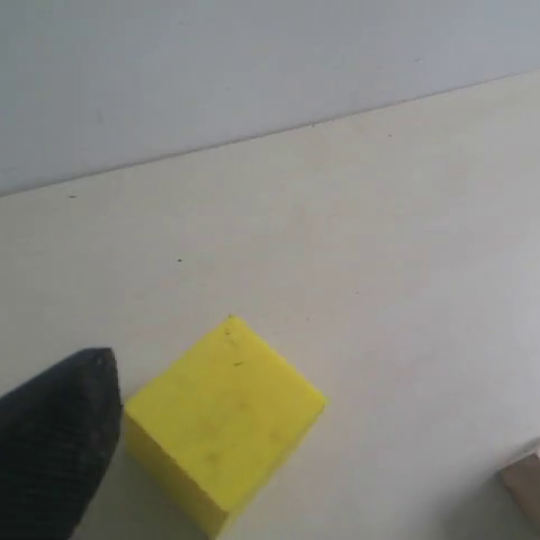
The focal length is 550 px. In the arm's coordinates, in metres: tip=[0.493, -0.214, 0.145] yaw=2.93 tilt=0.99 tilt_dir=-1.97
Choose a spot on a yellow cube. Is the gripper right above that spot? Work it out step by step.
Yellow cube: at (224, 423)
Going straight down, the gripper lands at: (243, 521)
Offset right in the image ≈ -0.018 m
Offset up in the image ≈ 0.025 m
Image right, in the arm's axes = (cos(yaw), sin(yaw)) = (cos(2.93), sin(2.93)) = (-0.978, 0.210)
Image up, in the arm's axes = (-sin(yaw), cos(yaw)) = (-0.210, -0.978)
Move = offset right × image right + offset up × image up = -0.018 × (-0.978, 0.210) + 0.025 × (-0.210, -0.978) = (0.012, -0.028) m
New position = tip + move = (0.493, -0.214) + (0.012, -0.028) = (0.505, -0.242) m
Distance to move = √(0.012² + (-0.028)²) = 0.030 m
Lined up (within 0.02 m)? 0.030 ≥ 0.02, so no
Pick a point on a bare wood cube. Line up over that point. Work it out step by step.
Bare wood cube: at (538, 495)
Going straight down, the gripper lands at: (243, 521)
Offset right in the image ≈ 0.145 m
Offset up in the image ≈ 0.015 m
Image right, in the arm's axes = (cos(yaw), sin(yaw)) = (cos(2.93), sin(2.93)) = (-0.978, 0.210)
Image up, in the arm's axes = (-sin(yaw), cos(yaw)) = (-0.210, -0.978)
Move = offset right × image right + offset up × image up = 0.145 × (-0.978, 0.210) + 0.015 × (-0.210, -0.978) = (-0.145, 0.016) m
New position = tip + move = (0.493, -0.214) + (-0.145, 0.016) = (0.348, -0.198) m
Distance to move = √((-0.145)² + 0.016²) = 0.146 m
Lined up before moving (within 0.02 m)? 0.146 ≥ 0.02, so no
